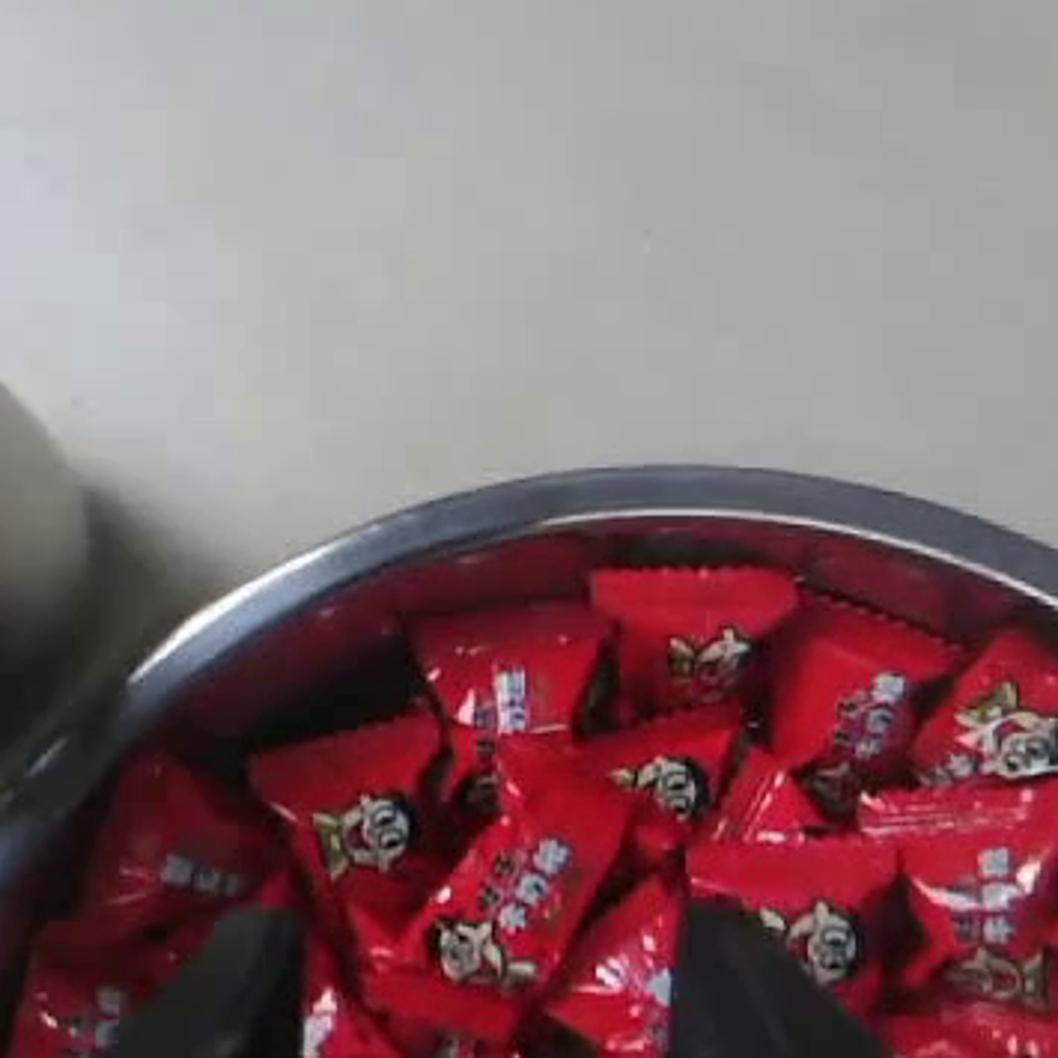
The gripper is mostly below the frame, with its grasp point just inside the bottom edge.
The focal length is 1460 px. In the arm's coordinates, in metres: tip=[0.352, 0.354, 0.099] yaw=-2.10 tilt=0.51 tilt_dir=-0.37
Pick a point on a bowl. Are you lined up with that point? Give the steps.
Bowl: at (299, 654)
Spot straight below the gripper: (534, 940)
Error right in the image: about -0.035 m
Error up in the image: about 0.040 m
Image right, in the arm's axes = (cos(yaw), sin(yaw)) = (cos(-2.10), sin(-2.10)) = (-0.505, -0.863)
Image up, in the arm's axes = (-sin(yaw), cos(yaw)) = (0.863, -0.505)
Move = error right * image right + error up * image up = -0.035 * (-0.505, -0.863) + 0.040 * (0.863, -0.505) = (0.052, 0.010) m
Target = tip + move = (0.352, 0.354) + (0.052, 0.010) = (0.404, 0.364) m
Length of the move = sqrt(0.052^2 + 0.010^2) = 0.053 m
Lined up (within 0.02 m)? 0.053 >= 0.02, so no
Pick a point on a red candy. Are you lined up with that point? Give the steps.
Red candy: at (695, 624)
Spot straight below the gripper: (534, 940)
Error right in the image: about 0.023 m
Error up in the image: about 0.045 m
Image right, in the arm's axes = (cos(yaw), sin(yaw)) = (cos(-2.10), sin(-2.10)) = (-0.505, -0.863)
Image up, in the arm's axes = (-sin(yaw), cos(yaw)) = (0.863, -0.505)
Move = error right * image right + error up * image up = 0.023 * (-0.505, -0.863) + 0.045 * (0.863, -0.505) = (0.027, -0.043) m
Target = tip + move = (0.352, 0.354) + (0.027, -0.043) = (0.379, 0.311) m
Length of the move = sqrt(0.027^2 + (-0.043)^2) = 0.051 m
Lined up (within 0.02 m)? 0.051 >= 0.02, so no
